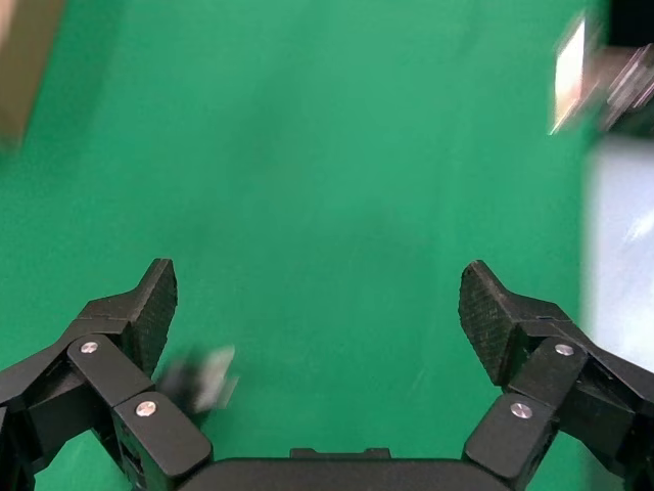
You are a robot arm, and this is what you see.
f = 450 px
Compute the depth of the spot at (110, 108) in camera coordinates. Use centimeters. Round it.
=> 28 centimetres
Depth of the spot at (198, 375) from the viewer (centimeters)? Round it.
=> 26 centimetres
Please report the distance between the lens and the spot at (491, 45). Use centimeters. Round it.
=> 32 centimetres
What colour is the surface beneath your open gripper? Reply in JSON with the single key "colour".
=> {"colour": "green"}
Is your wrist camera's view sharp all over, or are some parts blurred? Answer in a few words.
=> Some objects are motion-blurred.
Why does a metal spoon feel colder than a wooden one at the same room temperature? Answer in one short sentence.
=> Metal conducts heat away from your skin faster than wood does.
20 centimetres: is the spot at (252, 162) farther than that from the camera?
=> yes
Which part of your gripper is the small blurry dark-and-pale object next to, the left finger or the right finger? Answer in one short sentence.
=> It is next to the left finger.
